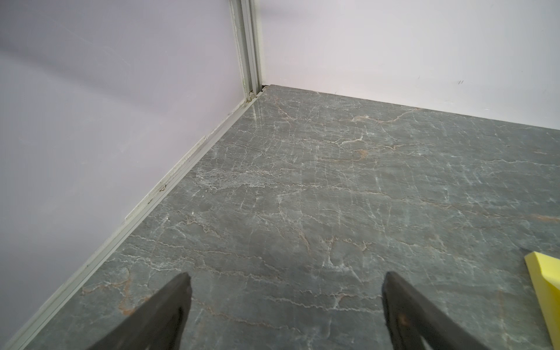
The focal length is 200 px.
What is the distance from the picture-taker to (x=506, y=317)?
0.154 meters

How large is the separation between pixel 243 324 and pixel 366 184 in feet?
0.622

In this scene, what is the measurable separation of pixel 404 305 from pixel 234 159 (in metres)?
0.245

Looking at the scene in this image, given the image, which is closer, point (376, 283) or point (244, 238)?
point (376, 283)

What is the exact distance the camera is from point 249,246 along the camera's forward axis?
198 millimetres

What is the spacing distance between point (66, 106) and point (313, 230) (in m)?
0.277

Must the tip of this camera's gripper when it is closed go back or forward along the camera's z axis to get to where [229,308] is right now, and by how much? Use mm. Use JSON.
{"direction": "forward", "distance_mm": 68}

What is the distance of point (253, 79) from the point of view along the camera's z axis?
45.2cm

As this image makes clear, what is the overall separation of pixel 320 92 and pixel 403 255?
32.0 cm

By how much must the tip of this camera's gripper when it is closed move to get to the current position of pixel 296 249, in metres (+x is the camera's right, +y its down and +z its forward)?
(0.013, 0.021, 0.099)

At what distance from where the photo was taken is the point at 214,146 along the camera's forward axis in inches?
11.97

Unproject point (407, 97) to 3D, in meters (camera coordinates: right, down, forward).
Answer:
(0.242, -0.135, 0.381)

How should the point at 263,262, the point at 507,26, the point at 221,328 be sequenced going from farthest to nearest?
the point at 507,26 > the point at 263,262 > the point at 221,328

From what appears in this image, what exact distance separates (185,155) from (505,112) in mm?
547

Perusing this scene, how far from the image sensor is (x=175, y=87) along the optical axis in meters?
0.304

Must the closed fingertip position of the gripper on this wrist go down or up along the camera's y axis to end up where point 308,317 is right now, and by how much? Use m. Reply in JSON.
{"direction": "down", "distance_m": 0.058}

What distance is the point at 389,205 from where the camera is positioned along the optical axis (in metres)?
0.224

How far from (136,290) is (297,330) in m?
0.144

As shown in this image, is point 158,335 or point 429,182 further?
point 429,182

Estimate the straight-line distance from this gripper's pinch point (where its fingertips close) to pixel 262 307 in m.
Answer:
0.089

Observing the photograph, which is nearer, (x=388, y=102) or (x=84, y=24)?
(x=84, y=24)

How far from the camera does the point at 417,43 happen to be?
0.335 m

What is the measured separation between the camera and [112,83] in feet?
0.753

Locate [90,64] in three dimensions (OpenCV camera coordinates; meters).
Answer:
(-0.204, -0.107, 0.209)

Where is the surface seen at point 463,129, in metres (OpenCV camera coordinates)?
(0.287, -0.063, 0.311)

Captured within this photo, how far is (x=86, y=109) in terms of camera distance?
8.36 inches

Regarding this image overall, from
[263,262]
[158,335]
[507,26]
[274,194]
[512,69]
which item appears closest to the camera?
[158,335]
